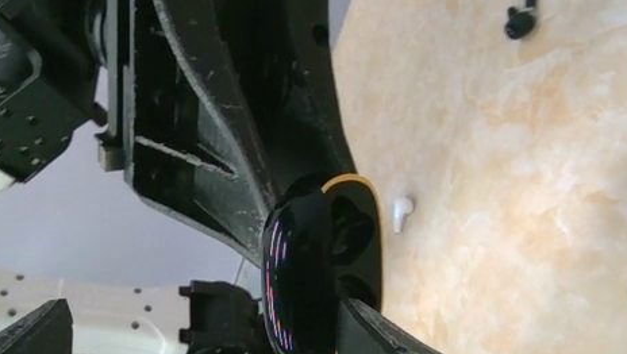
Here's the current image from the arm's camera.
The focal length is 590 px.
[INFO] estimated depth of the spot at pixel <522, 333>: 362mm.
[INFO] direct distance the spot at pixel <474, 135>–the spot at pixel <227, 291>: 247mm.
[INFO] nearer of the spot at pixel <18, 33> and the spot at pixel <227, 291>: The spot at pixel <18, 33>.
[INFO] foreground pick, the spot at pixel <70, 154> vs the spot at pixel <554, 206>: The spot at pixel <554, 206>.
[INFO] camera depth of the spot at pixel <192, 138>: 205mm.
